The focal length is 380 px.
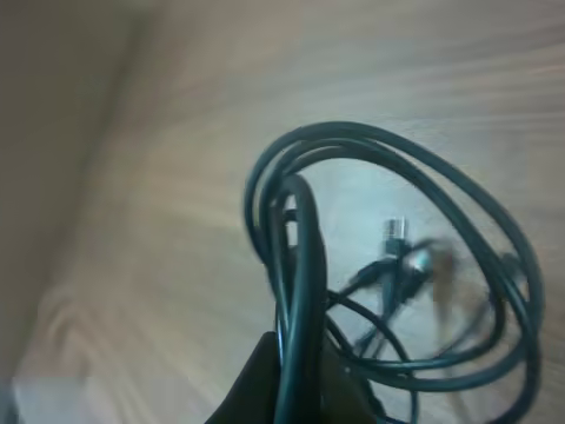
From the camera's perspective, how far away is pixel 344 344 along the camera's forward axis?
10.07 inches

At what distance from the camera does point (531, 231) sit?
0.636 feet

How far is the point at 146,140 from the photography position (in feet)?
1.967

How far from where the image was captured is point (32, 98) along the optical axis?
719mm

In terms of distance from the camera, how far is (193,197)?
17.76 inches

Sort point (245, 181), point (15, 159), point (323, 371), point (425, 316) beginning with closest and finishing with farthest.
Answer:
1. point (323, 371)
2. point (425, 316)
3. point (245, 181)
4. point (15, 159)

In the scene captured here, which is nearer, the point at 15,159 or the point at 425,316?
the point at 425,316

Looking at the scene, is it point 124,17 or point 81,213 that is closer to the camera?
point 81,213

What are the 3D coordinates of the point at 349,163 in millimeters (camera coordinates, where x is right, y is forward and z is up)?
(52, 296, 38)

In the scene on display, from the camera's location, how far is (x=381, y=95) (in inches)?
11.46

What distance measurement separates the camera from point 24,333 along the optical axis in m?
0.773

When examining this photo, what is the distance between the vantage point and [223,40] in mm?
509

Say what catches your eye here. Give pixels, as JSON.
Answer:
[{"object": "cables", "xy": [304, 283]}]

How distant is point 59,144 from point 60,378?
43.3 cm

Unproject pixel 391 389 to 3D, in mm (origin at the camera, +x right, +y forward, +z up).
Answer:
(65, 224, -106)

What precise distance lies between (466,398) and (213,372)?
0.221 meters

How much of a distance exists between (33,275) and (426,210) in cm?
79.6

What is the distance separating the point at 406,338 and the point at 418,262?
0.153ft
